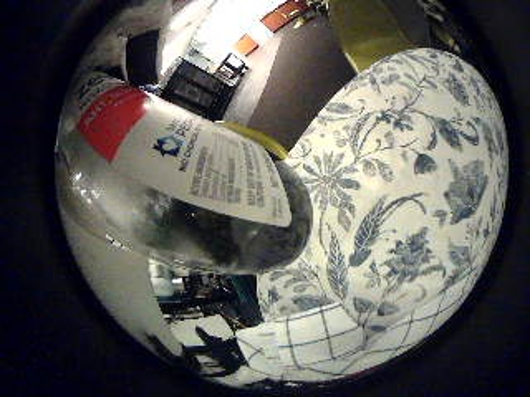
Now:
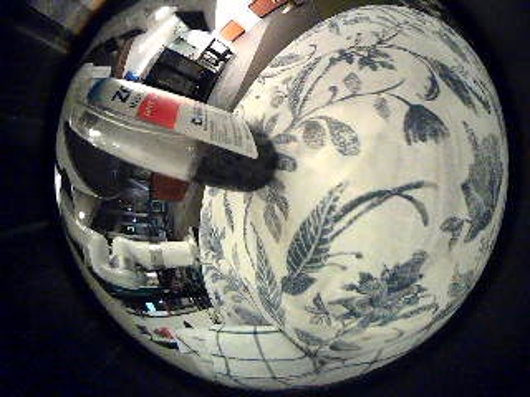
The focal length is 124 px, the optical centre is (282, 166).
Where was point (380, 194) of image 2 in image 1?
[402, 199]
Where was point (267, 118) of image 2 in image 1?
[335, 154]
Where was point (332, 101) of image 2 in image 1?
[378, 149]
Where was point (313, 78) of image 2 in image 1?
[365, 131]
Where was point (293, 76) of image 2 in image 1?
[351, 126]
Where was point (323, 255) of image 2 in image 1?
[376, 234]
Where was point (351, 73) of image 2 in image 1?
[389, 131]
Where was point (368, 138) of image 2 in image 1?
[397, 172]
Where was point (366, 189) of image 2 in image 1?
[396, 197]
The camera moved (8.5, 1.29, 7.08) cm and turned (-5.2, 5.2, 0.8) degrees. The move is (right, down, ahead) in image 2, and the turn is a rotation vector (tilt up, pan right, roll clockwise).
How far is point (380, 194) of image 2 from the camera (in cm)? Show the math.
Same point in image 1: (402, 199)
Lens distortion: too large to triangulate
Estimated depth ≈ 6.3 cm
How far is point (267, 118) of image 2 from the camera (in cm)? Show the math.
Same point in image 1: (335, 154)
Lens distortion: small
Corrected for the turn = (335, 154) rotated by (5.2, -5.2, -0.8) degrees = (322, 142)
Disparity in x = 322 − 267 = 55 px
Pixels from centre = 322 − 282 = 40 px
Depth = (focal length × move right − pixels from centre × move ahead) ÷ disparity = (124 × 8.5 − 40 × 7.08) ÷ 55 = (1054 − 283.2) ÷ 55 = 770.8 ÷ 55 = 14.0 cm
